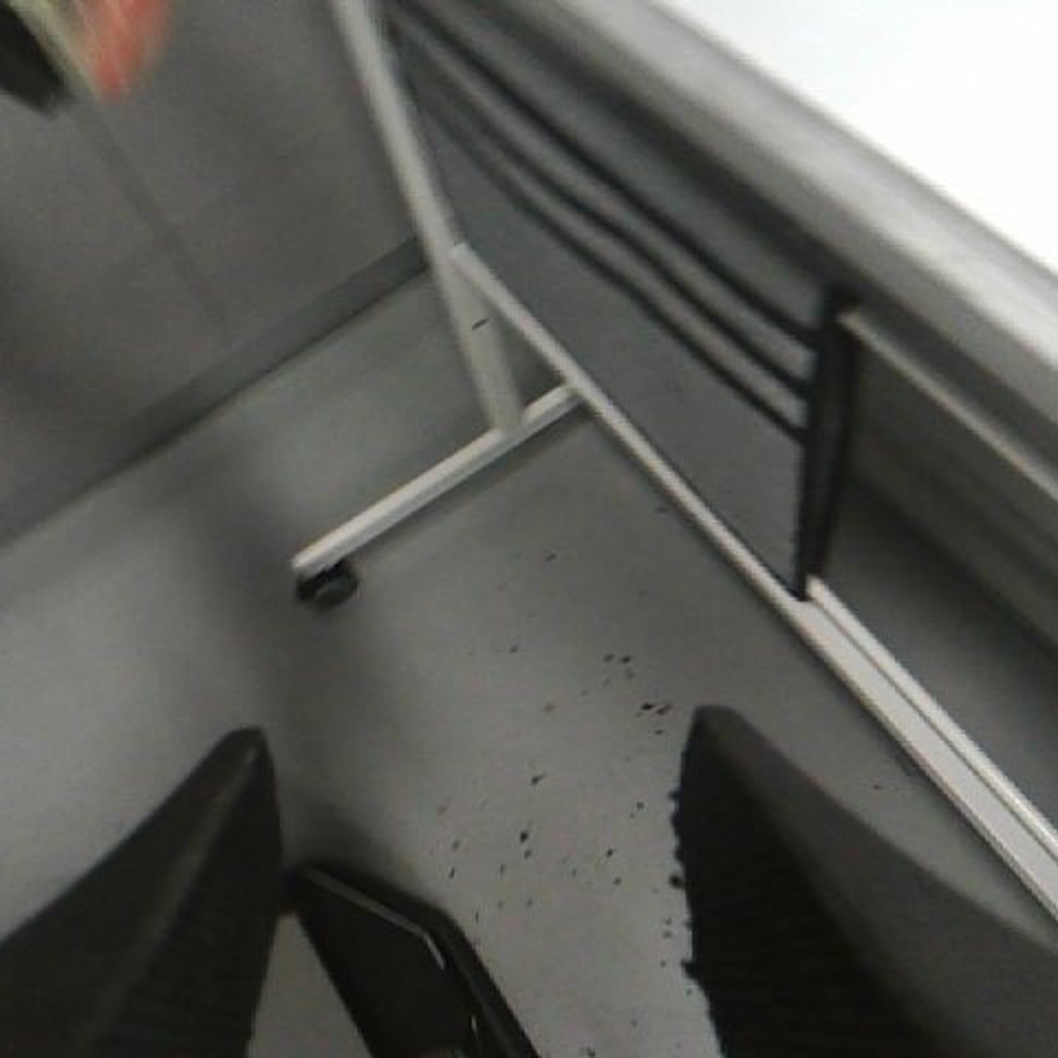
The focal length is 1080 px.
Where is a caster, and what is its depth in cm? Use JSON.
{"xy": [327, 589], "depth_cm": 118.6}
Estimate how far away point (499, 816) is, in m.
1.041
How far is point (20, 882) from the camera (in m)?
1.121
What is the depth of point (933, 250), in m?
0.301
